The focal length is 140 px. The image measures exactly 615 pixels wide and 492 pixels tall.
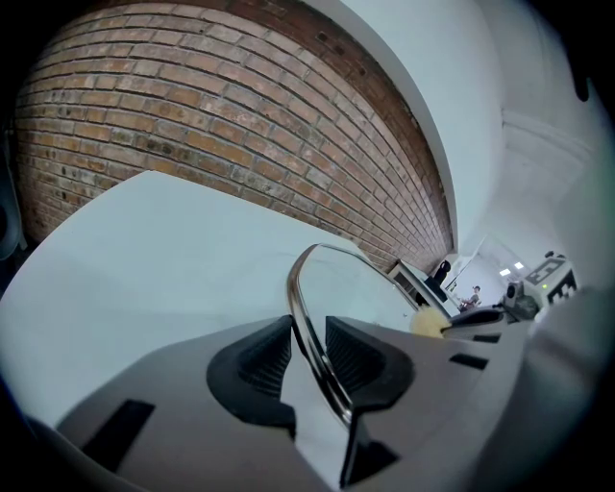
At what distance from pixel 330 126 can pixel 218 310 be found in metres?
0.63

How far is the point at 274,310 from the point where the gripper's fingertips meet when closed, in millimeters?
88

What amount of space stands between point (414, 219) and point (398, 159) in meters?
0.59

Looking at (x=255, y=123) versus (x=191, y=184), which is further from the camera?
(x=255, y=123)

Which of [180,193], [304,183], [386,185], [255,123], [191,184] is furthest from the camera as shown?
[386,185]

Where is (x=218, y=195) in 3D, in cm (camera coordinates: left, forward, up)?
(24.1, 34.8, 13.9)

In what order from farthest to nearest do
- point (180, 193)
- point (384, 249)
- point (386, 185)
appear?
point (384, 249)
point (386, 185)
point (180, 193)

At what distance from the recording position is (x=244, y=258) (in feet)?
0.73

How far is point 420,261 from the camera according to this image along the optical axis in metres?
1.65

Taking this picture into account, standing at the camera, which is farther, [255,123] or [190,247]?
[255,123]

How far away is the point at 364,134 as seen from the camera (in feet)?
1.64

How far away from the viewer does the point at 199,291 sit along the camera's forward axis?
13.7cm

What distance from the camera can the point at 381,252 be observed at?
109.3cm

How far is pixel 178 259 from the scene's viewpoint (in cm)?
14.7

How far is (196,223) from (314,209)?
501 mm

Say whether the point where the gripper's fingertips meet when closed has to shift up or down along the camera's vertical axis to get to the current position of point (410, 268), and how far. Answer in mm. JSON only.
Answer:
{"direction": "down", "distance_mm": 176}

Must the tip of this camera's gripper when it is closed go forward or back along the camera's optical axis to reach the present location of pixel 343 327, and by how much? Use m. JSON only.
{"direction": "back", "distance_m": 0.019}

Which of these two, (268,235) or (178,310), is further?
(268,235)

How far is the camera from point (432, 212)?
3.494 ft

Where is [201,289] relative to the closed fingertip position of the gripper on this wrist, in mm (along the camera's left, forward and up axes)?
(128, 30, 5)

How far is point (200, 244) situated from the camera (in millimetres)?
189

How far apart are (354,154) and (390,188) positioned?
0.34 m

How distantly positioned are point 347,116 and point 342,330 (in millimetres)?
669

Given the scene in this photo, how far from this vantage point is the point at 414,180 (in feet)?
2.47

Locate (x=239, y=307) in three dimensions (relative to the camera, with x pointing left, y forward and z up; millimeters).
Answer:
(78, 152, -71)

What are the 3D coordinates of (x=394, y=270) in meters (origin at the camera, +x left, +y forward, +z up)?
(-0.895, 1.363, -0.247)

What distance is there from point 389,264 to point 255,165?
1366 millimetres
